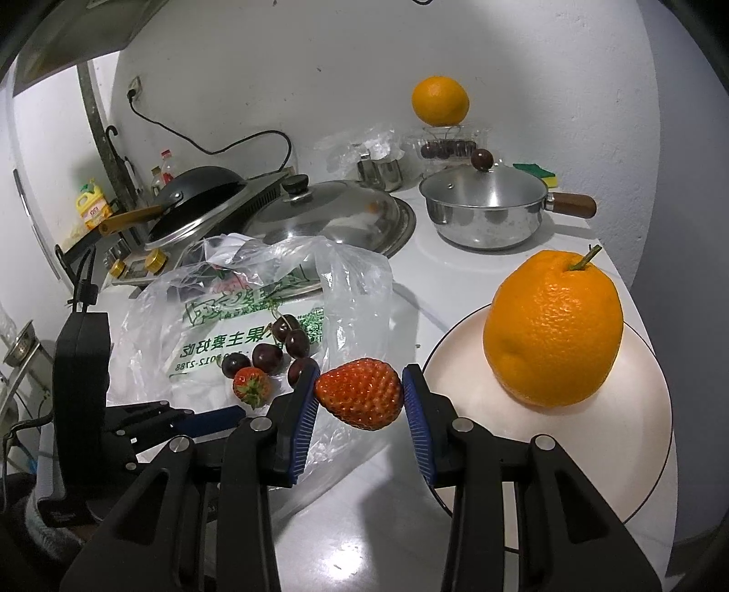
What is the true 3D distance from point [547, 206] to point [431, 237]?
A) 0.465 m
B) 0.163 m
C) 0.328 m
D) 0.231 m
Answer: B
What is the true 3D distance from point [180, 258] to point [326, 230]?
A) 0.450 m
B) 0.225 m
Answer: B
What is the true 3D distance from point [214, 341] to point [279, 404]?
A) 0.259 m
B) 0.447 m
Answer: A
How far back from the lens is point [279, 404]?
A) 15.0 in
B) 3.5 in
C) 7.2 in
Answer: B
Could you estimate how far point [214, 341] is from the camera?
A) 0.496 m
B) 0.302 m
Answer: B
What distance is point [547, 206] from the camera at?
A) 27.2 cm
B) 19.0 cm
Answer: A
